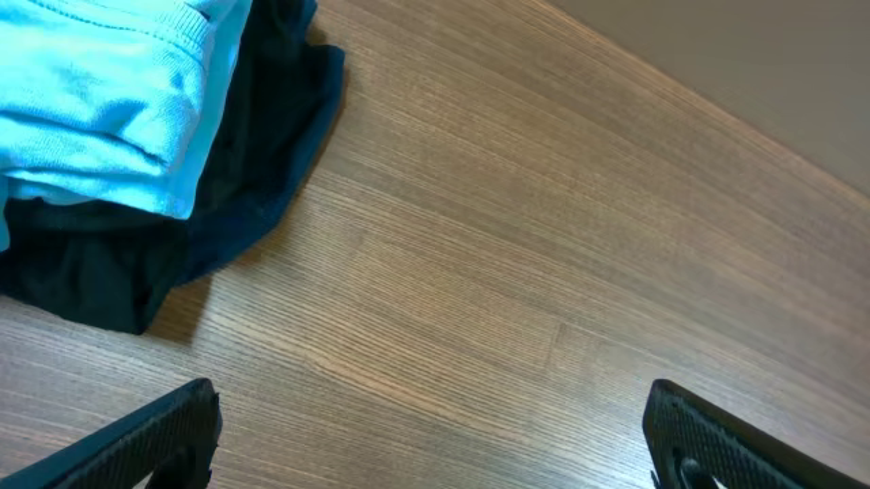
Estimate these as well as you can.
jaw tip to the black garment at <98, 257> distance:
19 cm
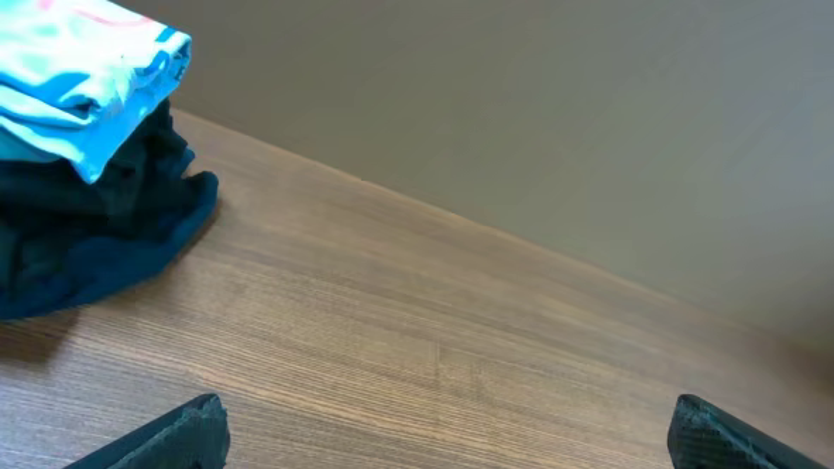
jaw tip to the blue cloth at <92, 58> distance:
31 cm
